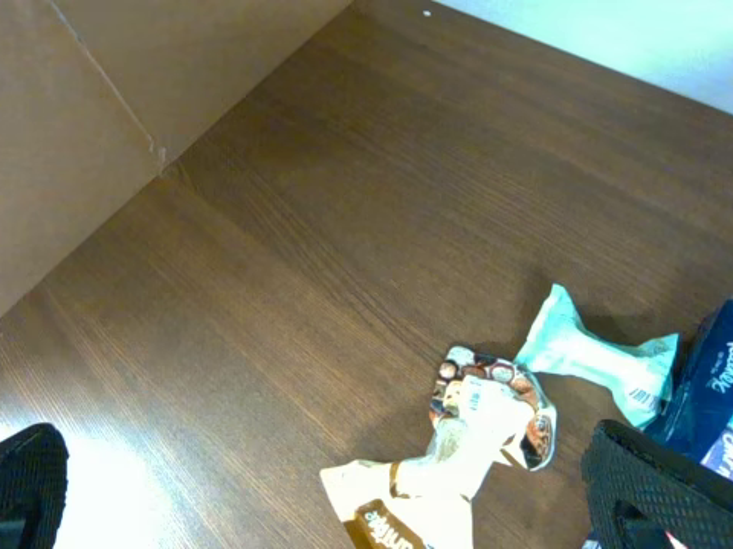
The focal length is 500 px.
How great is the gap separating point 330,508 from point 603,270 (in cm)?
33.3

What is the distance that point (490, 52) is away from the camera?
63.4 centimetres

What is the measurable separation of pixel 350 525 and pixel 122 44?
50.3 centimetres

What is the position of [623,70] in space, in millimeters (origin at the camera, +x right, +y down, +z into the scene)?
(299, -238, 588)

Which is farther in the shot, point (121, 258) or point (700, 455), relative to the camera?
point (121, 258)

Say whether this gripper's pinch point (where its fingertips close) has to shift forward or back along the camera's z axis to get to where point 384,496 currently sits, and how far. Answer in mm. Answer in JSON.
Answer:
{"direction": "forward", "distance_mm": 287}

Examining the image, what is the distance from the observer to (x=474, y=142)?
573 millimetres

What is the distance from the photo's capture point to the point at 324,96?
64.2cm

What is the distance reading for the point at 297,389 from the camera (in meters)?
0.469

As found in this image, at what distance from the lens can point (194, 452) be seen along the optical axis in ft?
1.492

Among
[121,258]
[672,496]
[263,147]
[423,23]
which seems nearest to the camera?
[672,496]

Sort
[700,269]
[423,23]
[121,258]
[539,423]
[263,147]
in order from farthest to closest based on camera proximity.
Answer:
[423,23] > [263,147] > [121,258] > [700,269] > [539,423]

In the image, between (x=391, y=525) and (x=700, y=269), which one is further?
(x=700, y=269)

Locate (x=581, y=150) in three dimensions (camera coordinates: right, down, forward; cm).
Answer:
(23.3, -13.5, 54.8)

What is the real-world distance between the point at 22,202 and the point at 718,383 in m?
0.649

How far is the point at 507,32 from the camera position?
2.124 feet

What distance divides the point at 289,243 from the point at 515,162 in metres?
0.264

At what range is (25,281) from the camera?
55.6 cm

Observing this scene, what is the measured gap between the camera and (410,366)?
0.465 meters

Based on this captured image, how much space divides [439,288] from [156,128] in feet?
1.260

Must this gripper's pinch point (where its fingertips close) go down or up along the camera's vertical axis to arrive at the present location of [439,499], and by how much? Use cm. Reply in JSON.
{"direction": "down", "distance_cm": 13.2}

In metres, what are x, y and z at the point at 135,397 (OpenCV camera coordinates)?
(-0.234, 0.124, 0.489)

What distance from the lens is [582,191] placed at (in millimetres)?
524

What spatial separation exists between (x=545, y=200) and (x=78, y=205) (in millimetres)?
519

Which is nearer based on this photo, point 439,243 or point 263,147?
point 439,243

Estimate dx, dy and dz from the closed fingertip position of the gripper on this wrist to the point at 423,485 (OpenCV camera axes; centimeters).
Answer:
(4.8, 12.6, 28.0)

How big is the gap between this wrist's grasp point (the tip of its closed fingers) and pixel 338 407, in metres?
0.373
